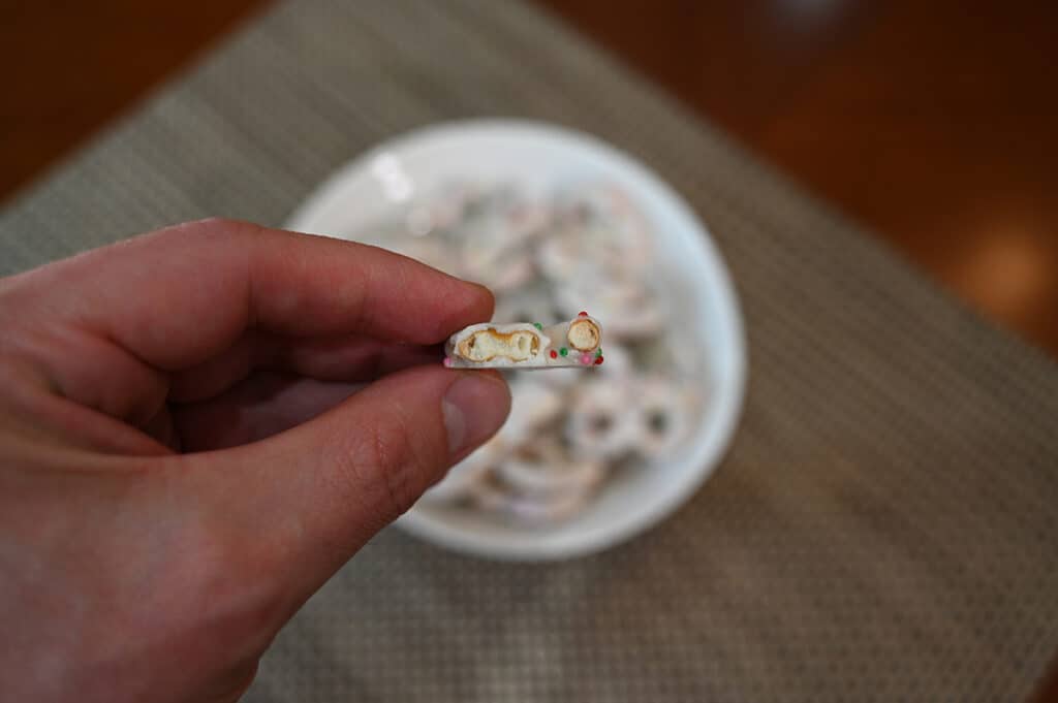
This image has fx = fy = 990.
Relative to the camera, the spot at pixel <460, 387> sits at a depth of 21 centimetres.
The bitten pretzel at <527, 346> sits 19 centimetres from the camera.
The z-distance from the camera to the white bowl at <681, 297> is 32 centimetres.
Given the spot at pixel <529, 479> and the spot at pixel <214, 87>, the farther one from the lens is the spot at pixel <214, 87>.
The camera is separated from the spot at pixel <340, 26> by 38 centimetres.
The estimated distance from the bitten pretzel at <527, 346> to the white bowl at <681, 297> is 14 centimetres.
